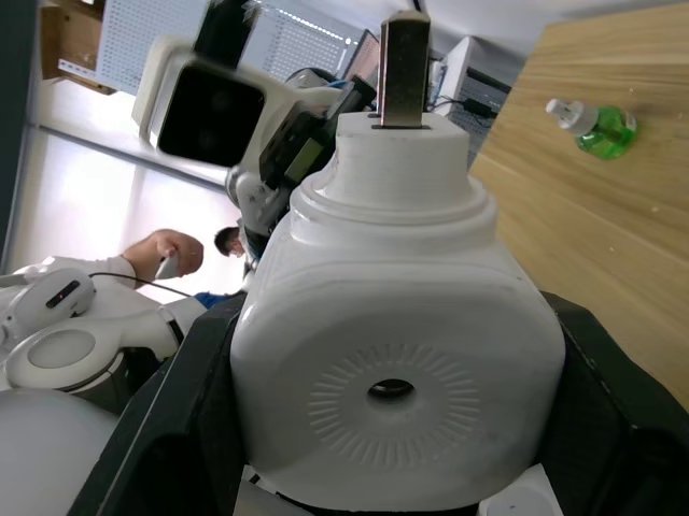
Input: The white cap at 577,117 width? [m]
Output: 0.026 m
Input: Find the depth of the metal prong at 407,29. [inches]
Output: 2.6 in
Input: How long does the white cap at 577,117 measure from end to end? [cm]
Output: 4.6 cm
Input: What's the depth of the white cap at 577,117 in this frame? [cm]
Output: 38.9 cm
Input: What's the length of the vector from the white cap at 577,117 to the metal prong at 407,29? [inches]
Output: 15.6 in
